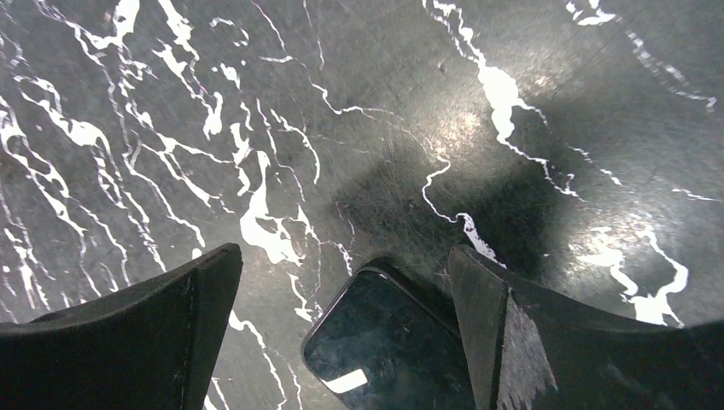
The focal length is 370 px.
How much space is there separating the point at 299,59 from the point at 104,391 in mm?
139

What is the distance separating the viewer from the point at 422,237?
0.159 meters

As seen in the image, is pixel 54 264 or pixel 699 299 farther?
pixel 54 264

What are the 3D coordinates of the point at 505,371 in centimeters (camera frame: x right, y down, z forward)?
(3.6, 4.1, 9.3)

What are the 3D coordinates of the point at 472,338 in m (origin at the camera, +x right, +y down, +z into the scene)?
(0.035, 0.042, 0.119)

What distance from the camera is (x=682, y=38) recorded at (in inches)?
4.54

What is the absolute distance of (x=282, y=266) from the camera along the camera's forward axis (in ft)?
0.622

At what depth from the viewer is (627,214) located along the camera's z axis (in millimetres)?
130

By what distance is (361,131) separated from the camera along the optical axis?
6.28 inches

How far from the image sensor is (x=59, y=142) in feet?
0.769

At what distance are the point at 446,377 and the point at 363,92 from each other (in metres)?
0.127

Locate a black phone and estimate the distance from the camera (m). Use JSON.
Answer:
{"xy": [384, 350], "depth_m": 0.167}

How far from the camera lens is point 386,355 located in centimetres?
16.7

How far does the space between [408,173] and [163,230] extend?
0.151 m

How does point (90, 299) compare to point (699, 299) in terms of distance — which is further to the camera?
point (90, 299)

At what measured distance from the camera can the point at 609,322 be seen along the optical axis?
0.070 meters

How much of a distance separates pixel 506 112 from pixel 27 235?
13.05 inches

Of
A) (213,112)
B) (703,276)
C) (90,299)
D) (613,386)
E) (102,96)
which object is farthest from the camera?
(90,299)
